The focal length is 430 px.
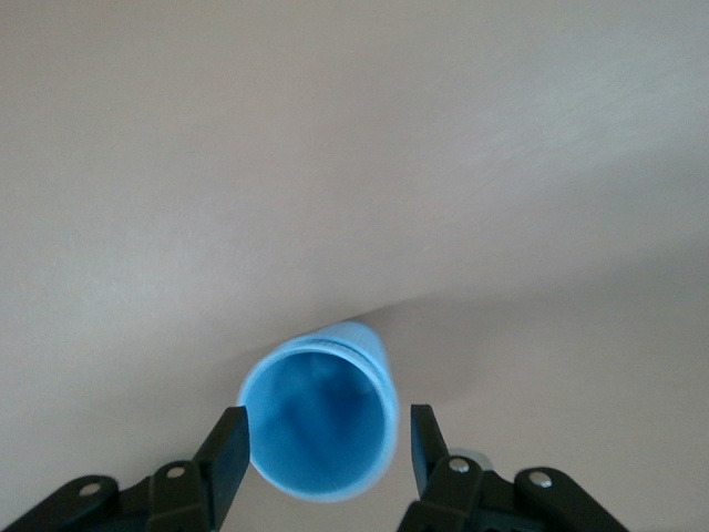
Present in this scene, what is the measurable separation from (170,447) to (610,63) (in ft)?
1.525

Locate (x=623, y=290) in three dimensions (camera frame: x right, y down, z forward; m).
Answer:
(0.198, 0.017, 0.316)

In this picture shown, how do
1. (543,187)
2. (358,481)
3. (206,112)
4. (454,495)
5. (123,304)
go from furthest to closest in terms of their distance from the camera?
1. (123,304)
2. (206,112)
3. (543,187)
4. (358,481)
5. (454,495)

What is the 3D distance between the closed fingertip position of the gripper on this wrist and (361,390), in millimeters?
168

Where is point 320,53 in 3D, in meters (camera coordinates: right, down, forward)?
(-0.028, -0.163, 0.324)

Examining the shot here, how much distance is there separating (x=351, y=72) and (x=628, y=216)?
231 mm

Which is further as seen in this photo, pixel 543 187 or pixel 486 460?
pixel 486 460

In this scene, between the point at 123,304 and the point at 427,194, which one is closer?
the point at 427,194

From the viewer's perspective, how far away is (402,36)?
1.036 feet

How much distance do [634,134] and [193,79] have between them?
0.335m

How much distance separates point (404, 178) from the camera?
1.072 feet

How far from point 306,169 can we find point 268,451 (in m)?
0.207

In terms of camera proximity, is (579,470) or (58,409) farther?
(58,409)

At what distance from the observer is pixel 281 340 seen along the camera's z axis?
0.352m

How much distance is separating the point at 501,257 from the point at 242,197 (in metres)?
0.208

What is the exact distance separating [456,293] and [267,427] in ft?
0.569

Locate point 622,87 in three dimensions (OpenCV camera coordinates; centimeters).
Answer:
(18.8, -12.9, 30.2)

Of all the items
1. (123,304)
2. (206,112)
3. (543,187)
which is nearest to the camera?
(543,187)

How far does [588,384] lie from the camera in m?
0.326

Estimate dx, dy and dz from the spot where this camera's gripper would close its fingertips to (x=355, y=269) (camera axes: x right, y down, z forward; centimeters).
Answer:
(0.9, -5.8, 17.5)

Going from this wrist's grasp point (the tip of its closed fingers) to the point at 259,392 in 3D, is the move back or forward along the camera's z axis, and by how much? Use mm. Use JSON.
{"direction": "forward", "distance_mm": 77}

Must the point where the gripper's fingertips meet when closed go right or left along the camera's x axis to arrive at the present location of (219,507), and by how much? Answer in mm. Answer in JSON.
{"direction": "left", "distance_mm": 29}

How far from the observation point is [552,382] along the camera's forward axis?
1.081ft

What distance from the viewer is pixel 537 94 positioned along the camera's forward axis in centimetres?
30.9

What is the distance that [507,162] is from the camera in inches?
12.46

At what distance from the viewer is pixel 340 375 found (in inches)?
13.00

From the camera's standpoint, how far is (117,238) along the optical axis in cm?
35.9
